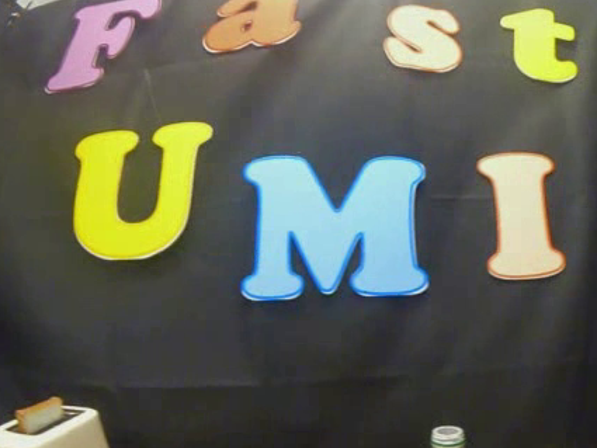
Question: Give me the depth of point (323, 285). Reply in plain English.
Answer: It's about 842 mm away.

Question: In three-dimensional space, how far apart are point (166, 23) and point (120, 128)? Reply in plain English.
Answer: I'd say 340 mm.

Question: What's the camera's distance to point (138, 197)? Reply in plain English.
Answer: Approximately 909 mm.

Question: Checking: how far is point (514, 44) from my camera right now? Reply in plain English.
Answer: 967 mm.

Question: Determine whether point (166, 23) is positioned at a distance of less than 600 mm from the camera.
Answer: no

Question: Which of point (120, 128) and point (437, 422) is at the front, depth-wise? Reply in plain English.
Answer: Point (437, 422) is closer to the camera.

